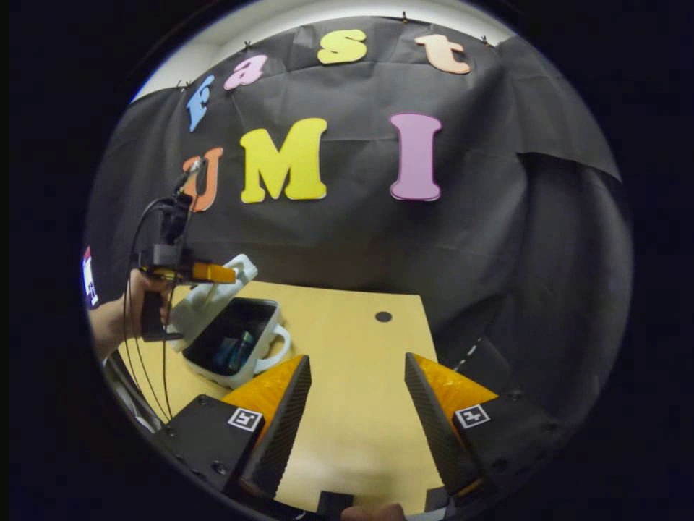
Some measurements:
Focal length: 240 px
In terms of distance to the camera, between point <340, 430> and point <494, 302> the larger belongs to point <494, 302>.
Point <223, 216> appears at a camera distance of 0.920 metres.
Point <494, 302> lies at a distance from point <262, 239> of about 1.043 metres.
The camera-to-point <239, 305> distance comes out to 0.707 metres.
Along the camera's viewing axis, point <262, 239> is 0.939 metres out.
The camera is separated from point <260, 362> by 0.521 metres.
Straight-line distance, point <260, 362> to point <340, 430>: 0.275 metres.
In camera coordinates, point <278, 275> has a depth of 1.001 metres.
